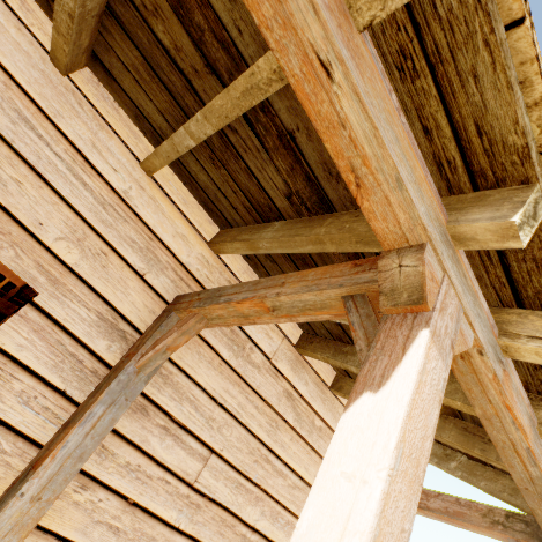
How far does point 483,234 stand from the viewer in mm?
1078

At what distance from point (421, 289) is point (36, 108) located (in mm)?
2362

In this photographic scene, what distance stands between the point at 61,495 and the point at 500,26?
2.73 metres

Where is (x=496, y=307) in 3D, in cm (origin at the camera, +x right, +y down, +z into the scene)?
(97, 16, 149)

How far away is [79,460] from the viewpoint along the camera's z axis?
197 centimetres

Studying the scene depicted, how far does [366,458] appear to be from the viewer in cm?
80

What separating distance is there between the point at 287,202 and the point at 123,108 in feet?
4.52

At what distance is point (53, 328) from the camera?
2155 mm

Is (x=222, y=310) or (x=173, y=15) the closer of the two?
(x=173, y=15)

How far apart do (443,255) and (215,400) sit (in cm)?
213

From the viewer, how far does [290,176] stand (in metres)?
1.87

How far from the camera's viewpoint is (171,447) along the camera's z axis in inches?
97.0

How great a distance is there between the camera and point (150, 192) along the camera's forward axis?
8.77 feet

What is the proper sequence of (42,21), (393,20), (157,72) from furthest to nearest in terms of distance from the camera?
(42,21) → (157,72) → (393,20)

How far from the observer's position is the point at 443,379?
1.01 meters

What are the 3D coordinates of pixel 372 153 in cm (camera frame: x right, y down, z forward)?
(28, -31, 100)

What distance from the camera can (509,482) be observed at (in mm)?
2602

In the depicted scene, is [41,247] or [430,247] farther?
[41,247]

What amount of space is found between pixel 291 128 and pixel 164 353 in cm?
147

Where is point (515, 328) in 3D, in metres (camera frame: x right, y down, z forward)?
(0.97, 0.23, 1.36)

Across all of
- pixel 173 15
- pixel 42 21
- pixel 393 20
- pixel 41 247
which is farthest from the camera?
pixel 42 21

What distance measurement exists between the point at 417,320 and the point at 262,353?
2.19m

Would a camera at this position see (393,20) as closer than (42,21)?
Yes
